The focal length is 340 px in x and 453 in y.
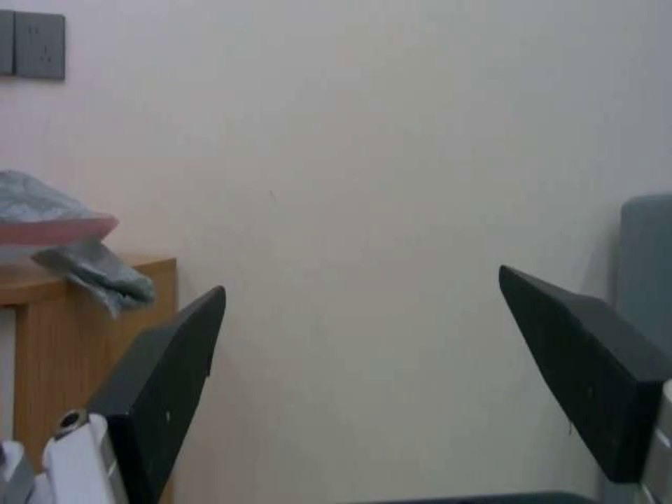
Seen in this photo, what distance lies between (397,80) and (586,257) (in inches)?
16.12

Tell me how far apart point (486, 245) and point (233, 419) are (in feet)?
1.773

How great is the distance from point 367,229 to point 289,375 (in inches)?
10.10

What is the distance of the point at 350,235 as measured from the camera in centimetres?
62.5

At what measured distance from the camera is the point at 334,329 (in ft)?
2.107

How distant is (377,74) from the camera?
59.7 cm

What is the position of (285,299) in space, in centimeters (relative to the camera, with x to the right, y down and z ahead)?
(-9.7, 6.5, 64.4)

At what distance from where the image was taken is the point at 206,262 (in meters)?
0.647

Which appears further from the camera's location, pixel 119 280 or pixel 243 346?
pixel 243 346

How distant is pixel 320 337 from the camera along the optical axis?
0.645m

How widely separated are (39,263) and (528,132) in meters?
0.706

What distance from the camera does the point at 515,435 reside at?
0.636 m

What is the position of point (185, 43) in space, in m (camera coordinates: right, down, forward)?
(-0.275, -0.289, 0.616)

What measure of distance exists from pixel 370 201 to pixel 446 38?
24.6cm

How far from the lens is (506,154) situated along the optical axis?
23.33 inches

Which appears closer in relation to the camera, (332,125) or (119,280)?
(119,280)

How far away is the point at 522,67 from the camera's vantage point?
0.577 metres

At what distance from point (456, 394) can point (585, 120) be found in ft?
1.393

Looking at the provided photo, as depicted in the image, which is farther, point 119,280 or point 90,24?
point 90,24

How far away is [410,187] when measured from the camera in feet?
2.001

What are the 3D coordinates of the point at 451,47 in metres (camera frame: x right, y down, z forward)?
(0.197, -0.268, 0.583)
